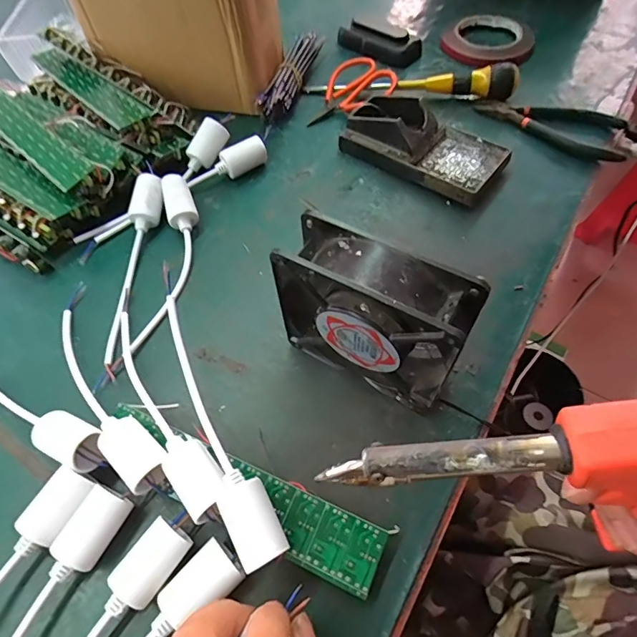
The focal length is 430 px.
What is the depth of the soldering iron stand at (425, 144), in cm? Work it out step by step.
Edges: (348, 114), (494, 179)
Real size ≈ 16.1 cm
Size in the image = √((494 - 348)² + (179 - 114)²) = 160 px
Depth = focal length · real size / size in the image = 430 · 16.1 / 160 = 43.3 cm
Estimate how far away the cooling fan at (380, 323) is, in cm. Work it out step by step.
Edges: (269, 259), (462, 351)
Real size ≈ 14.3 cm
Size in the image = √((462 - 269)² + (351 - 259)²) = 214 px
Depth = focal length · real size / size in the image = 430 · 14.3 / 214 = 28.7 cm
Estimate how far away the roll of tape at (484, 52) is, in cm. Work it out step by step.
Edges: (440, 40), (535, 40)
Real size ≈ 11.8 cm
Size in the image = 535 - 440 = 95 px
Depth = focal length · real size / size in the image = 430 · 11.8 / 95 = 53.4 cm
